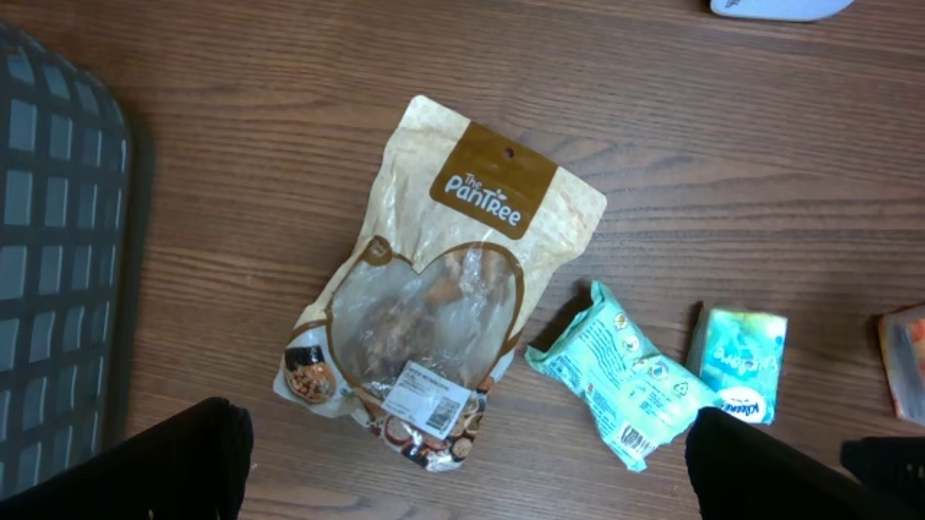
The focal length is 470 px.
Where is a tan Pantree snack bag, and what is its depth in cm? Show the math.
Pixel: (483, 215)
Edge pixels: (368, 428), (513, 142)
Size in the image = √((513 - 368)² + (428 - 142)²) = 321 px
True size ≈ 21.6 cm
Distance = focal length × true size / size in the image = 470 × 21.6 / 321 = 31.6 cm
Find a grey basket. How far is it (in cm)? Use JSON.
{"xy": [65, 139], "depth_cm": 24.9}
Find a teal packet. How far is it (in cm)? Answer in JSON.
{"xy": [640, 390], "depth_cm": 31.0}
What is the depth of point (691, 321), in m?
0.335
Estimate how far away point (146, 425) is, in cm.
35.2
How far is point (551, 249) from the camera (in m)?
0.319
